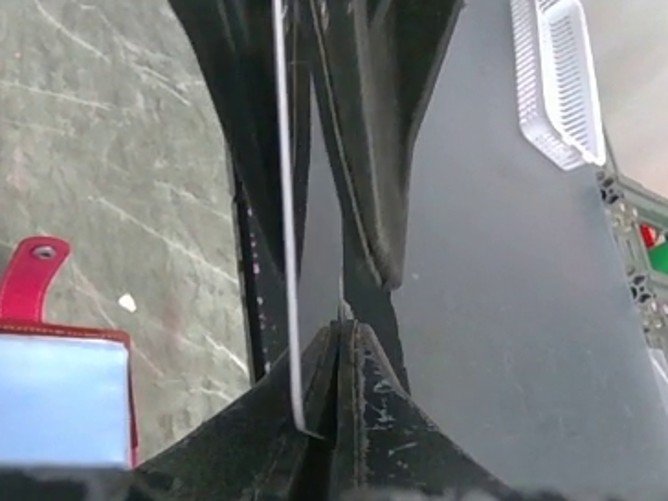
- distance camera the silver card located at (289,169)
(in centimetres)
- 11.7 centimetres
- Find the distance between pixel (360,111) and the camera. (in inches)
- 4.4 inches
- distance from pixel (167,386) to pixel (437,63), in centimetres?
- 30.0 centimetres
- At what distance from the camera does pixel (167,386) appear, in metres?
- 0.408 metres
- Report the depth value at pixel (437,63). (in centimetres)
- 14.7 centimetres
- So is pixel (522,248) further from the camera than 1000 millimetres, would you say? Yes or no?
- no
